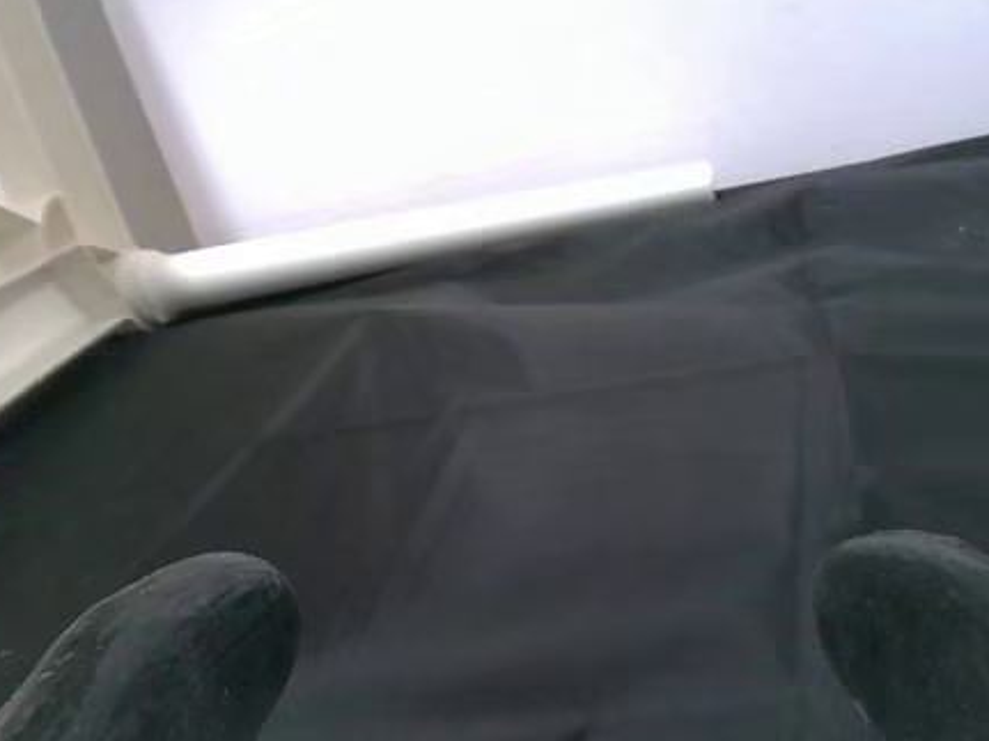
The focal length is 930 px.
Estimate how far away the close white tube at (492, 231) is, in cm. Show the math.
Real size ≈ 35.0 cm
Edge pixels: (122, 291), (709, 197)
Size in pixels = sqrt((709 - 122)^2 + (291 - 197)^2) = 594 px
Depth = focal length * real size / size in pixels = 930 * 35.0 / 594 = 54.8 cm
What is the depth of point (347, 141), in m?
0.586
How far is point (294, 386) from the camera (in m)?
0.385
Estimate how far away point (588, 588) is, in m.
0.207
